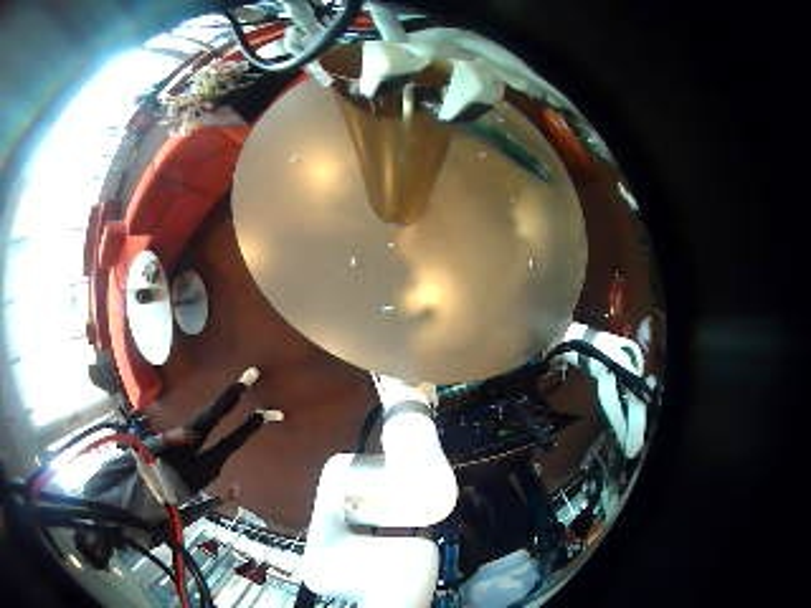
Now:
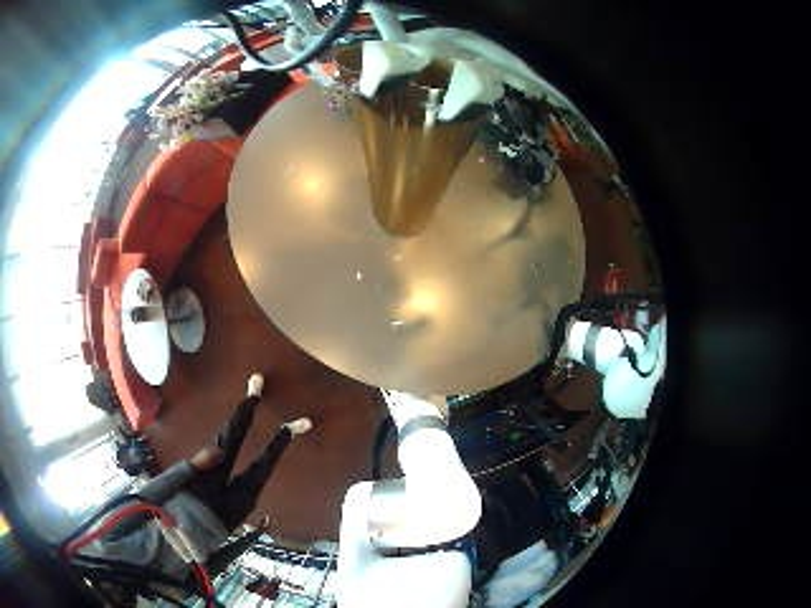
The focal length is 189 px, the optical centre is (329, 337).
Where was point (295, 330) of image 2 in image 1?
[293, 313]
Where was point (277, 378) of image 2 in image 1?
[274, 364]
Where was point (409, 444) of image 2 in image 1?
[392, 425]
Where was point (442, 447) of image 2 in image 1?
[423, 429]
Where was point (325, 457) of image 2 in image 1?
[320, 443]
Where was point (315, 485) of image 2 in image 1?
[309, 470]
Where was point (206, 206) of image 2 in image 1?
[213, 191]
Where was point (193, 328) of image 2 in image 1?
[197, 310]
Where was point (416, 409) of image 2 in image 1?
[404, 394]
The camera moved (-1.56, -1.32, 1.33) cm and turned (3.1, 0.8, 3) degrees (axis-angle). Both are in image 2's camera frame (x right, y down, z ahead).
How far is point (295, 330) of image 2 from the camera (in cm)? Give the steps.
In image 1: (293, 313)
Lens distortion: small
Without the rotation = (293, 313) rotated by (-3.1, -0.8, -3) degrees = (290, 325)
Disparity in x = 290 - 295 = -5 px, too small to triangulate
Estimated depth ≈ 37.9 cm
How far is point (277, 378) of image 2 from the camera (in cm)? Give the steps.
In image 1: (274, 364)
Lens distortion: small
Without the rotation = (274, 364) rotated by (-3.1, -0.8, -3) degrees = (272, 378)
Disparity in x = 272 - 277 = -5 px, too small to triangulate
Estimated depth ≈ 138.2 cm
